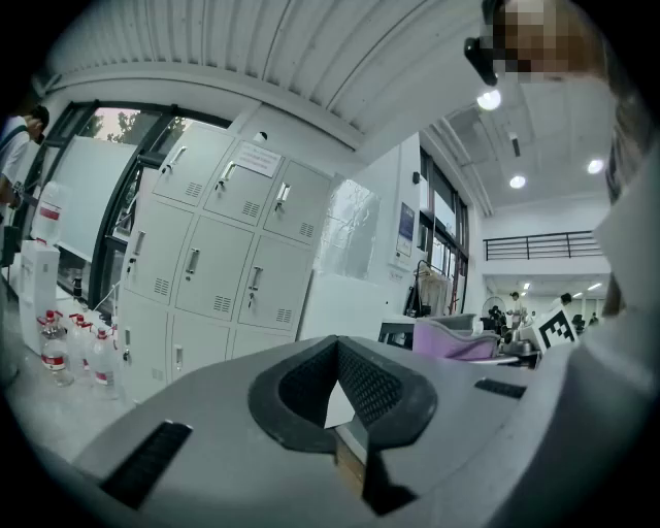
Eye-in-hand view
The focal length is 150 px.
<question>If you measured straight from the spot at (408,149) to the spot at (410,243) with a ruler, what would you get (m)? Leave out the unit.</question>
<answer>1.85</answer>
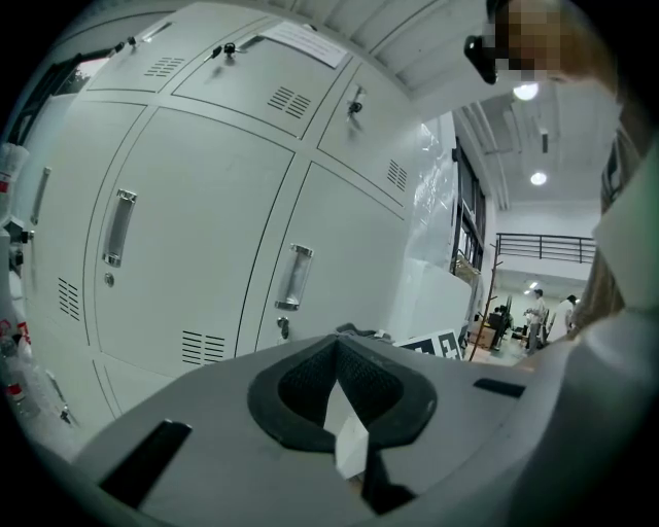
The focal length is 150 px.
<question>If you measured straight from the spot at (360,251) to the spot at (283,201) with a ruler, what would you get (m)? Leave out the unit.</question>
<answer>0.17</answer>
